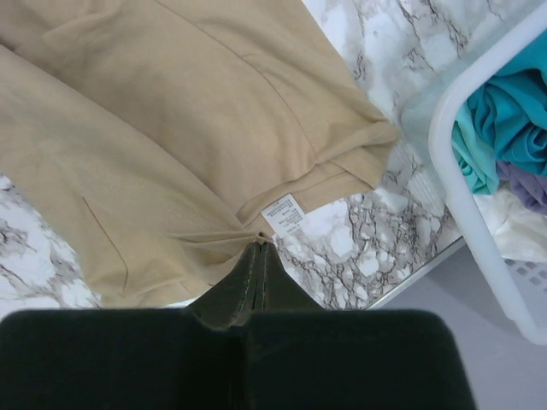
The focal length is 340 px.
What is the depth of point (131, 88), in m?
0.24
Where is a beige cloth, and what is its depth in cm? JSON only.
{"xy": [234, 110], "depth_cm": 26.0}
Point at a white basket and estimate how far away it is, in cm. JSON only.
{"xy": [528, 286], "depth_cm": 32.2}
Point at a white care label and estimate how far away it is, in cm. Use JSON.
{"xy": [285, 217], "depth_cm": 29.3}
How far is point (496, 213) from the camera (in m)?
0.34
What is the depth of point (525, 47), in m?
0.19
